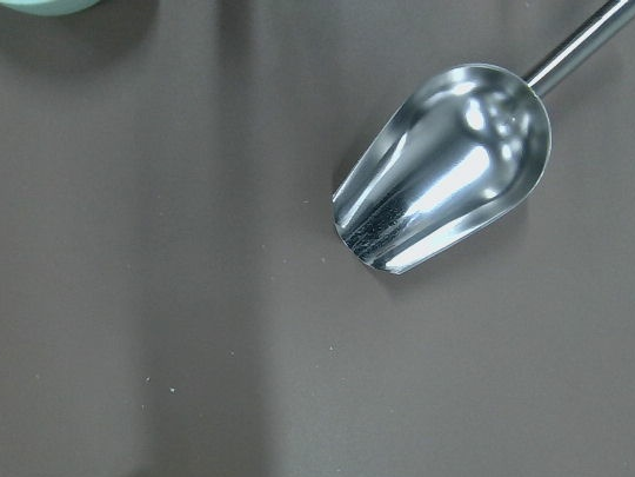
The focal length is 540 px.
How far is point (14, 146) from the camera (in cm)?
39.7
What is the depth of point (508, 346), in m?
0.381
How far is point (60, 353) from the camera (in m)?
0.398
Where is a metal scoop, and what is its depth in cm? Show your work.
Position in the image: (461, 153)
Endpoints: (450, 69), (543, 170)
Size in the image = sqrt((543 - 450)**2 + (170 - 69)**2) = 137 px
Actual size ~ 8.6 cm
Depth = focal length * actual size / size in the image = 540 * 8.6 / 137 = 33.9 cm
